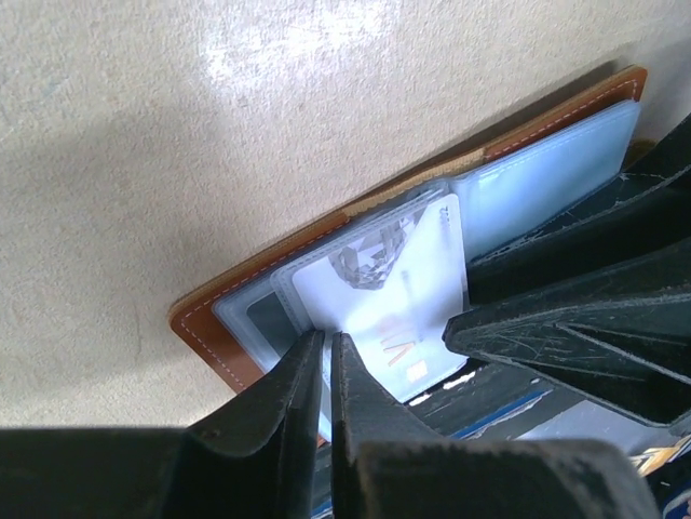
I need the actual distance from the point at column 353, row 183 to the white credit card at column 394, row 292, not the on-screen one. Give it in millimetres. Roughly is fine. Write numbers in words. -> Forty-one millimetres.
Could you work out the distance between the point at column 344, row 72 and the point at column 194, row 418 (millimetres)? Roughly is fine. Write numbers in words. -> One hundred twenty-five millimetres.
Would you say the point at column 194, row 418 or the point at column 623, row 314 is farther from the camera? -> The point at column 194, row 418.
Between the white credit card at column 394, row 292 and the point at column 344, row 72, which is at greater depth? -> The white credit card at column 394, row 292.
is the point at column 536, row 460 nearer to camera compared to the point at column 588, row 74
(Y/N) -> Y.
